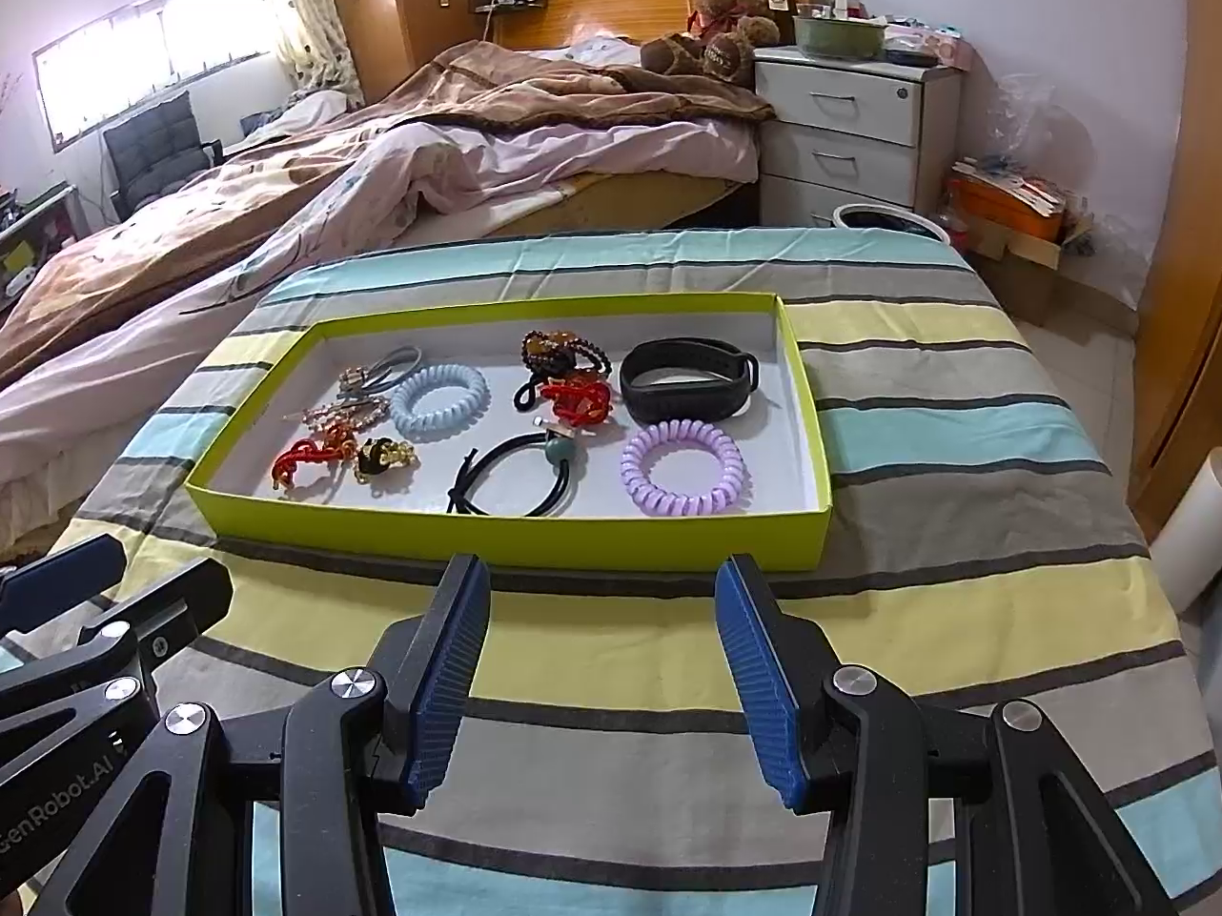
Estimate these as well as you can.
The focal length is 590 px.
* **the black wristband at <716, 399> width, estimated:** 7.0 cm.
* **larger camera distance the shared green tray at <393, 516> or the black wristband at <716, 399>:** The black wristband.
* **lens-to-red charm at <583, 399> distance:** 27.1 cm.
